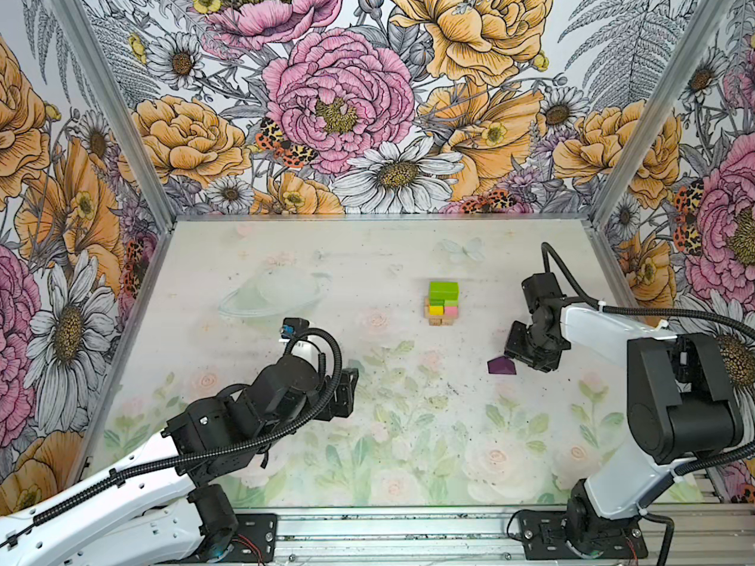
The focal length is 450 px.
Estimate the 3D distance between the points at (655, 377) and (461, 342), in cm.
51.7
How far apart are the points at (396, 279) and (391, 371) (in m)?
0.244
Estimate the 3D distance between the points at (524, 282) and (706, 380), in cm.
37.1
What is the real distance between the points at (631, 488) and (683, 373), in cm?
16.8
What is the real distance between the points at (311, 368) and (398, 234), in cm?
69.6
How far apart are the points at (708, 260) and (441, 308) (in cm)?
52.9
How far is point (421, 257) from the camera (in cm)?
116.0
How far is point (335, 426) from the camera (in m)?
0.879
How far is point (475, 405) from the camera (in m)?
0.909
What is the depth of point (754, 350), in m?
0.785
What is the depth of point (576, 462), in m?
0.836
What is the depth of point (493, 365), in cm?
95.5
